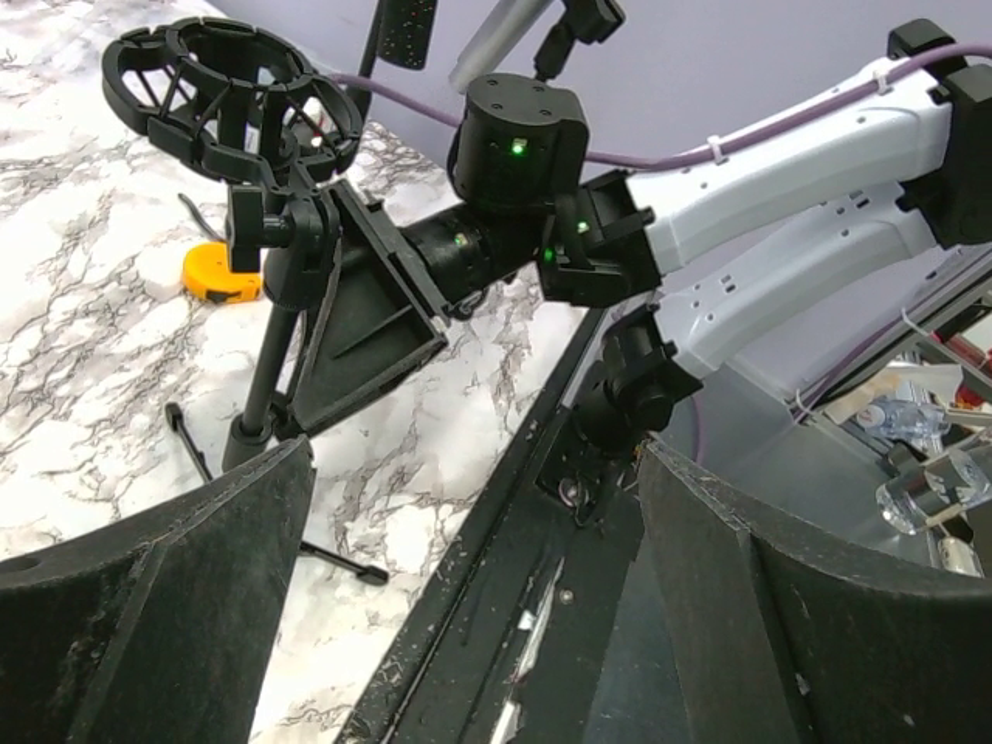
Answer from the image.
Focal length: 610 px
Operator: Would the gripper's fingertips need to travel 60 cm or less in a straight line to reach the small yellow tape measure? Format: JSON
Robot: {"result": true}
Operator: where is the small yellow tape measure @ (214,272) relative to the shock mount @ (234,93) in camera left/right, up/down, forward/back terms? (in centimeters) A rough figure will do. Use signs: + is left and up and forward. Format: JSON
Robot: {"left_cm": 14, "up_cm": -1, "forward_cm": 29}
